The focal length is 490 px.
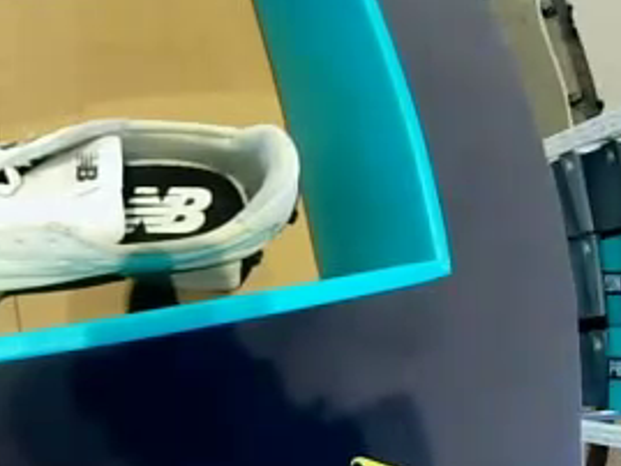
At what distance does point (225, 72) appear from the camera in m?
0.353

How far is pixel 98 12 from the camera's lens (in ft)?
1.057

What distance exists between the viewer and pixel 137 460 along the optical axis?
0.280m

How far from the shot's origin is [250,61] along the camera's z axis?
0.364m

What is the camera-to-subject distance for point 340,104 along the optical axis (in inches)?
11.61

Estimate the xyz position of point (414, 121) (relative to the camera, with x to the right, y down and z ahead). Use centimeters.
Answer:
(5.5, -5.7, 24.3)

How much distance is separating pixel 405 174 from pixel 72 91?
0.757 ft

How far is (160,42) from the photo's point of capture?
33.7 cm

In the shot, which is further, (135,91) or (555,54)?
(555,54)

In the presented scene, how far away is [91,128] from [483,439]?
0.401 meters

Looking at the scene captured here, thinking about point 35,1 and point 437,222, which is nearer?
point 437,222

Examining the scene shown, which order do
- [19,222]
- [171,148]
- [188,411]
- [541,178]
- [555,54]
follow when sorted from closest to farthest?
[19,222], [171,148], [188,411], [541,178], [555,54]

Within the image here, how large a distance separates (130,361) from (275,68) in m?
0.242

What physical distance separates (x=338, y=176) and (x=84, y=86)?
187mm

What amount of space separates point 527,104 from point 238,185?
1.265 feet

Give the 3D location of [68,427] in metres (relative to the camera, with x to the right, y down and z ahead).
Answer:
(-0.152, 0.126, 0.266)

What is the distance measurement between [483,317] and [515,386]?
0.081 metres

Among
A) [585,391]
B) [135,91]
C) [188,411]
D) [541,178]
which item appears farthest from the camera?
[585,391]

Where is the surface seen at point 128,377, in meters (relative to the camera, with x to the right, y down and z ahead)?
(-0.116, 0.094, 0.288)

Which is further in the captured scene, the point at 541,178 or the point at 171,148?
the point at 541,178

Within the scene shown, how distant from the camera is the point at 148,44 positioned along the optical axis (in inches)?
13.13

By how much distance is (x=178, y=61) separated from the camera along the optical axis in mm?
341

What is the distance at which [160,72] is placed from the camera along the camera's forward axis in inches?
13.12
